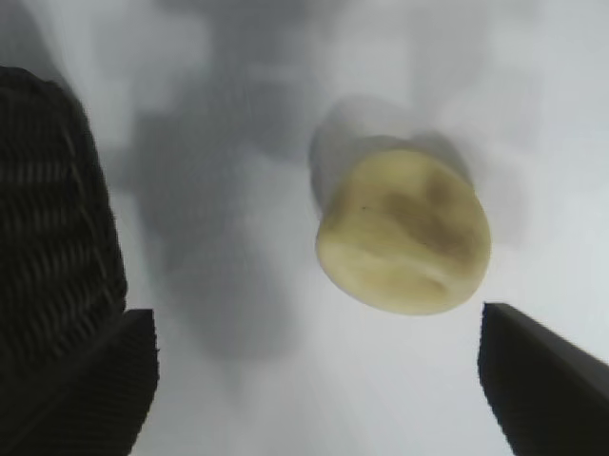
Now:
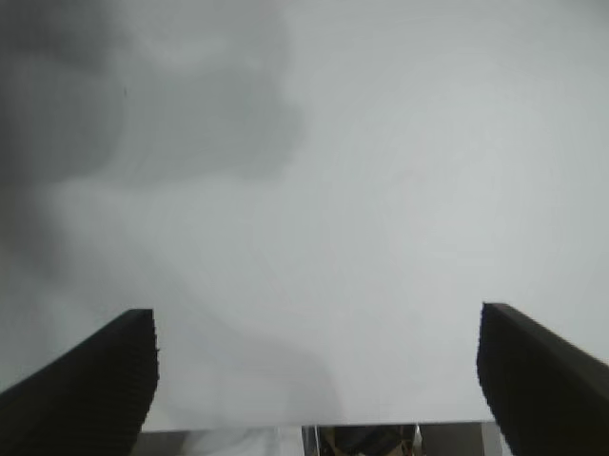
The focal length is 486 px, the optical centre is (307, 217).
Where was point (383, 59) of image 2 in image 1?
out of view
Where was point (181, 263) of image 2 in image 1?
[354, 420]
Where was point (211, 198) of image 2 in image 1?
[406, 348]
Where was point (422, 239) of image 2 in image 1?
out of view
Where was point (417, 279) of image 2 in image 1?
out of view
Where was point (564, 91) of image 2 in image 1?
out of view
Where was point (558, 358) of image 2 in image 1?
on the gripper
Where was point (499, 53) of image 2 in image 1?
out of view
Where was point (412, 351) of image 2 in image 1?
out of view
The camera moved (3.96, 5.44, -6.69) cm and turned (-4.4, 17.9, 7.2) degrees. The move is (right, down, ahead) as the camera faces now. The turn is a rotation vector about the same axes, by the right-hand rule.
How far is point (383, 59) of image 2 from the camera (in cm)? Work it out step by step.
In image 1: out of view, so can't triangulate
Estimated depth ≈ 29.1 cm
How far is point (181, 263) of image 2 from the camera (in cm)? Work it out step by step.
In image 1: (354, 420)
Lens distortion: small
Without the rotation = (354, 420) rotated by (4.4, -17.9, -7.2) degrees = (224, 381)
Shift in y = 381 - 263 = 118 px
Pixels from centre = 381 - 217 = 164 px
Depth = (focal length · move down - pixels from centre · move ahead) / shift = (486 · 5.44 - 164 · (-6.69)) / 118 = (2643.84 - (-1097.16)) / 118 = 3741 / 118 = 31.7 cm
